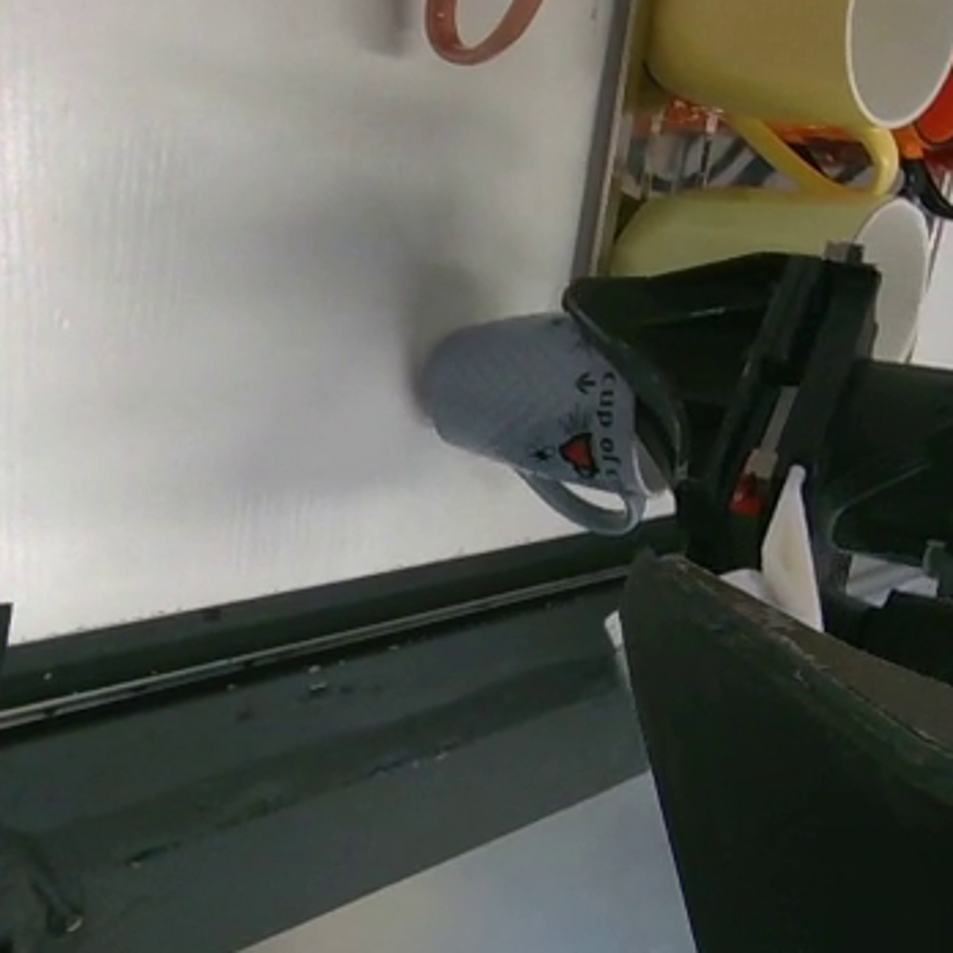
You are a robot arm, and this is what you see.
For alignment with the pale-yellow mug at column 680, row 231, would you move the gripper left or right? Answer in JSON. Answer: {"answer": "right"}
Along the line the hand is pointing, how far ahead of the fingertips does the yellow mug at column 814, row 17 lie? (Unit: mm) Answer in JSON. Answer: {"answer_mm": 284}
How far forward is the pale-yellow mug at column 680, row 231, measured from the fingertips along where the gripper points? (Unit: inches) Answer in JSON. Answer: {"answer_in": 10.9}
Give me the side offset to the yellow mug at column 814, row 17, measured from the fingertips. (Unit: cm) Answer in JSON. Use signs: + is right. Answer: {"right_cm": 17.9}
